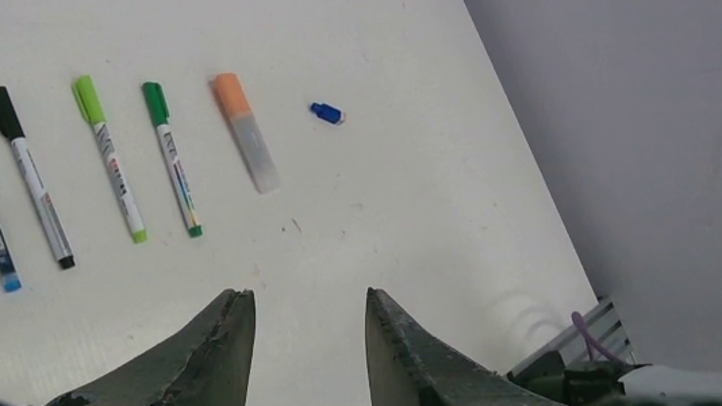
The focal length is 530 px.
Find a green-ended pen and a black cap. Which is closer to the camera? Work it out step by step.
Green-ended pen: pixel (152, 89), depth ≈ 45.0 cm
Black cap: pixel (2, 107), depth ≈ 37.5 cm
Comparison: 37.5 < 45.0
Closer to the camera: black cap
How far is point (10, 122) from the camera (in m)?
0.376
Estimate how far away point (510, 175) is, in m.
0.758
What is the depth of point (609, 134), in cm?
77.1
